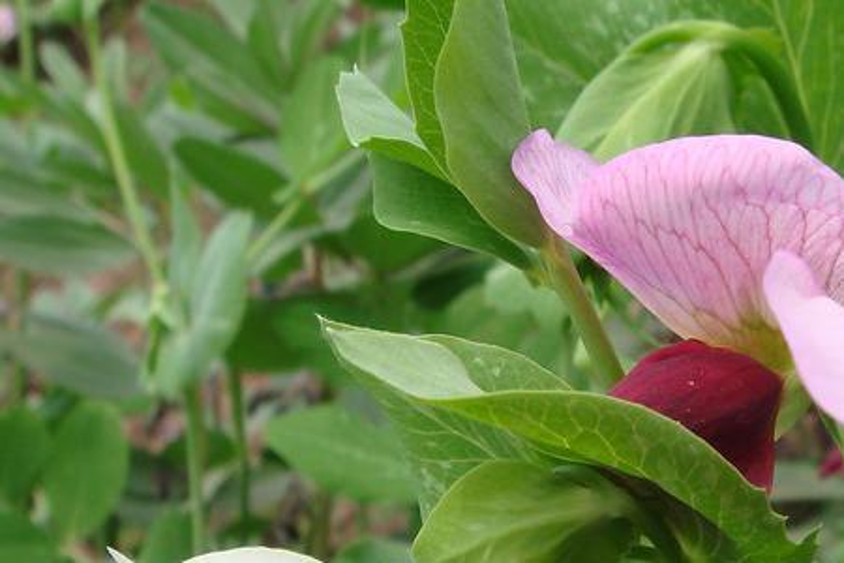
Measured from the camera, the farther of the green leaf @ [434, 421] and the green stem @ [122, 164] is the green stem.
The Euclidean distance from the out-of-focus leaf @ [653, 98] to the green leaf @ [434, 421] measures 2 inches.
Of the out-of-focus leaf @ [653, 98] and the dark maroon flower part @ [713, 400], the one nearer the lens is the dark maroon flower part.
